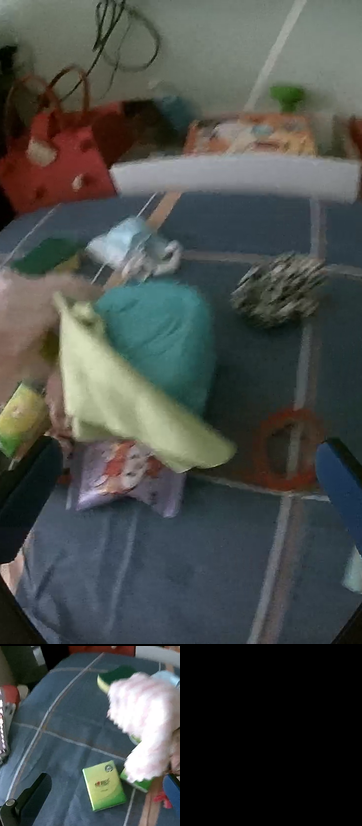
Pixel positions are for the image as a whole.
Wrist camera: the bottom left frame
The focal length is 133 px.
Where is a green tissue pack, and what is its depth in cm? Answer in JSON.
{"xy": [104, 787], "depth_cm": 16.7}
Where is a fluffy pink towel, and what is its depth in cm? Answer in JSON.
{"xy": [148, 718], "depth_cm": 13.6}
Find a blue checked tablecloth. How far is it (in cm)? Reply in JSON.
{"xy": [68, 726], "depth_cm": 24.1}
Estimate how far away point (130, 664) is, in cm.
35.1
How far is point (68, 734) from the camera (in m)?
0.233
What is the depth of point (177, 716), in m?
0.141
